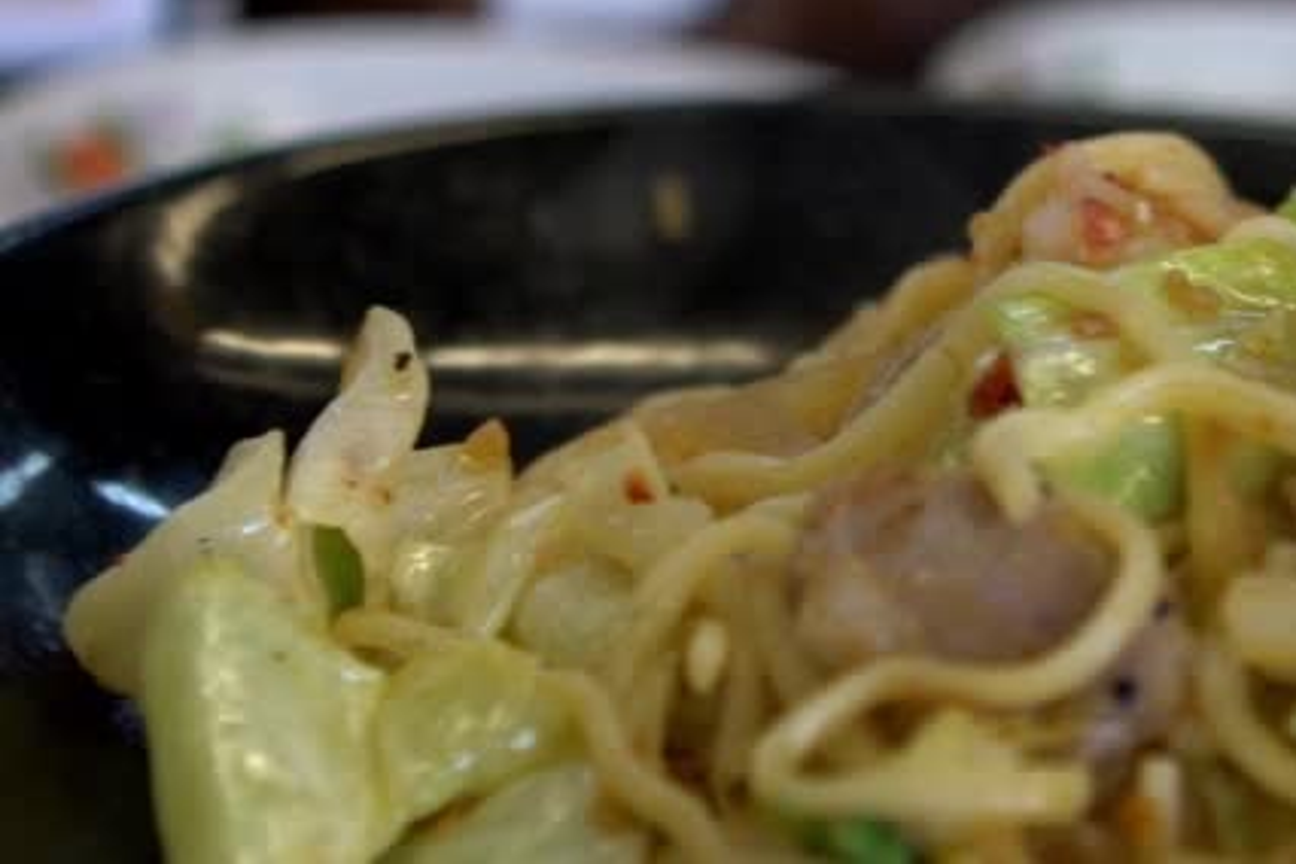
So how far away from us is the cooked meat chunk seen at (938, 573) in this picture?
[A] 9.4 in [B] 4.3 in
A
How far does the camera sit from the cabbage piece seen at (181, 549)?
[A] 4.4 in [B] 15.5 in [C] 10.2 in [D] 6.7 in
C
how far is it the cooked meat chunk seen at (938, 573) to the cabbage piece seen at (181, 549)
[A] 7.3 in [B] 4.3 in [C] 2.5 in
C
